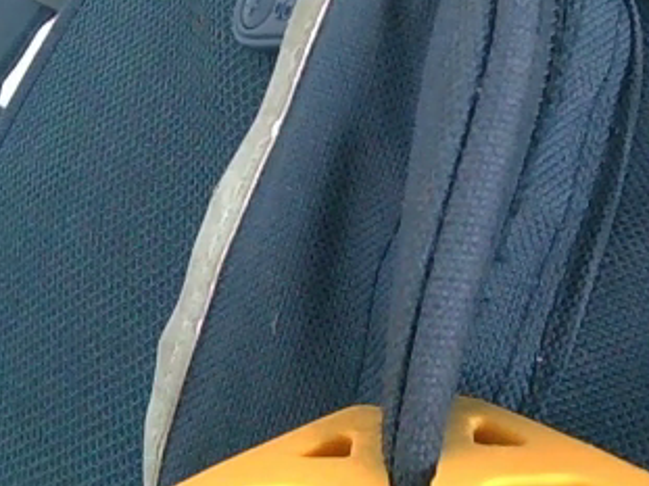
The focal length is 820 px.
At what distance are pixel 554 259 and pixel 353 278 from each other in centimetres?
2.8

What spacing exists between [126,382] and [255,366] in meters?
0.03

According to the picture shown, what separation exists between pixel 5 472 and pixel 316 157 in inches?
2.75

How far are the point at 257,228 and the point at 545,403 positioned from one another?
0.04m

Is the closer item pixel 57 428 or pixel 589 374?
pixel 589 374

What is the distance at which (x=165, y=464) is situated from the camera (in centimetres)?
11.1

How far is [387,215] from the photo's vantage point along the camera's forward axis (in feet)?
0.35

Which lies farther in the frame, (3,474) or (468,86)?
(3,474)

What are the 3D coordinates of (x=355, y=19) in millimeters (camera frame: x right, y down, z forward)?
(4, -30, 107)

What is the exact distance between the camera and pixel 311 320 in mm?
110

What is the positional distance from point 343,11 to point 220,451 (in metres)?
0.06

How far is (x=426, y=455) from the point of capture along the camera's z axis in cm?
7.6

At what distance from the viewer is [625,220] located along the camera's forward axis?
3.72 inches

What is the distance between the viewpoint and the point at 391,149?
0.354 ft

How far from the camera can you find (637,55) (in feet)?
0.31

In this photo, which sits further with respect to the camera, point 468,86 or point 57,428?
point 57,428

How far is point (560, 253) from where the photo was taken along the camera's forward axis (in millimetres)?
93

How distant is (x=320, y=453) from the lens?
82 millimetres

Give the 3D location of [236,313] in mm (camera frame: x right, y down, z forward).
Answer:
(-11, 9, 111)

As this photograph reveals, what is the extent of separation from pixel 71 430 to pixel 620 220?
86 mm

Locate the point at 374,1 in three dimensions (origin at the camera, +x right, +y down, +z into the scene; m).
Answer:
(0.007, -0.033, 0.107)
